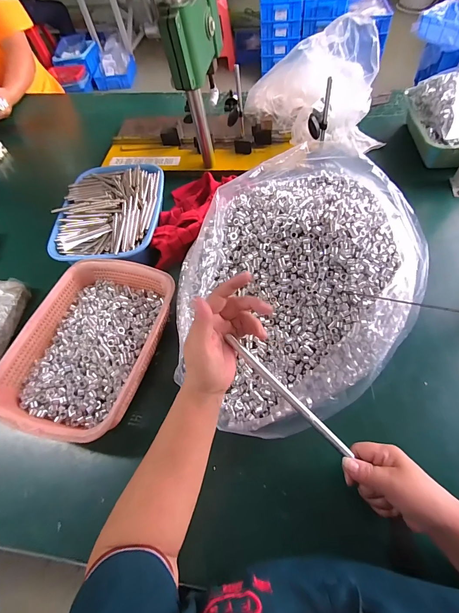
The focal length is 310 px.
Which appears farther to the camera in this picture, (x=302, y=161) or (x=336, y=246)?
(x=302, y=161)

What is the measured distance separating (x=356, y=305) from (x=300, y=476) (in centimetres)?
25.7

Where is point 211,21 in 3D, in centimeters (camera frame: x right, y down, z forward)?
(-3.2, -55.0, 58.2)

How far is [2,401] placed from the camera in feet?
1.57

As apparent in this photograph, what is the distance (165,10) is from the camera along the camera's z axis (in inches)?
19.61

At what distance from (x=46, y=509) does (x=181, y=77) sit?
2.398 feet

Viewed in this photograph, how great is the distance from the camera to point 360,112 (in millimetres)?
675

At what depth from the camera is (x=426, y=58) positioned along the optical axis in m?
1.61

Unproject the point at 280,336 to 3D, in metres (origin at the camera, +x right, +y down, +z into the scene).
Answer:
(0.084, 0.048, 0.493)

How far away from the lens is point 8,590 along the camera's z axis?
0.96 metres

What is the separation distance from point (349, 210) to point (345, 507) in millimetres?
436

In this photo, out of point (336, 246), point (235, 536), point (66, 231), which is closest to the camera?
point (235, 536)

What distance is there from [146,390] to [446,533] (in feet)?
1.41

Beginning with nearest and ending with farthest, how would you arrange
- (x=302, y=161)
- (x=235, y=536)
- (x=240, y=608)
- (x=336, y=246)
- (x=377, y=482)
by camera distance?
(x=240, y=608), (x=377, y=482), (x=235, y=536), (x=336, y=246), (x=302, y=161)

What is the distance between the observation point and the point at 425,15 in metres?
1.47

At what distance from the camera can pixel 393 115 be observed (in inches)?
31.59

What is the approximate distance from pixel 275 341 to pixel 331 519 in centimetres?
24.6

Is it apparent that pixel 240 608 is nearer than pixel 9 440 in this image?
Yes

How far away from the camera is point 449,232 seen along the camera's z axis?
60.6 centimetres

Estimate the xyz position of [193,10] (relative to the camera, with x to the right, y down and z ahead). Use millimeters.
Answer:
(-62, -516, 528)

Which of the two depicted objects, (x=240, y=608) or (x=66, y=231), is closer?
(x=240, y=608)

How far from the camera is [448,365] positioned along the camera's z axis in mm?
472

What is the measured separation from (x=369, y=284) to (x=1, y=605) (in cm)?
133.7
